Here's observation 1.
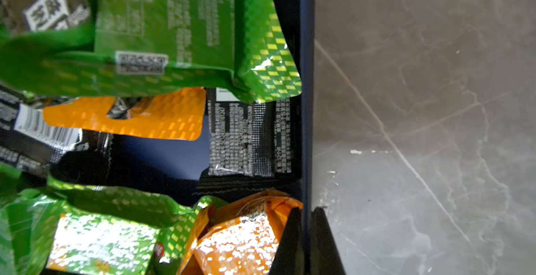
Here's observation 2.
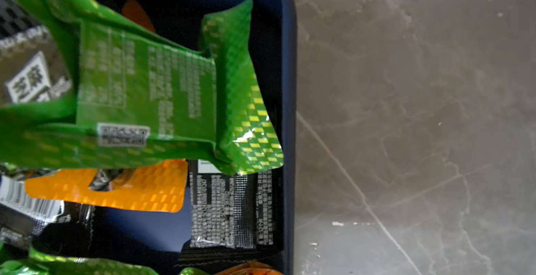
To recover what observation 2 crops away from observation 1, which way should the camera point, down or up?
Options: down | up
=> down
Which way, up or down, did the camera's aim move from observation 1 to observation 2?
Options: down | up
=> up
